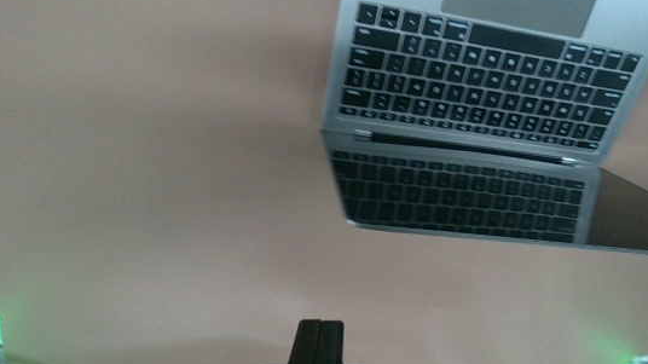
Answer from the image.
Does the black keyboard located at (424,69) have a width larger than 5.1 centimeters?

yes

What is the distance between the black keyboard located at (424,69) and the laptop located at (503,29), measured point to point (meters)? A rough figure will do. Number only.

0.08

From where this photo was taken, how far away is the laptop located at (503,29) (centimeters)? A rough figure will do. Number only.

41

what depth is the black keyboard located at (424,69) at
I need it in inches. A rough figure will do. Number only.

16

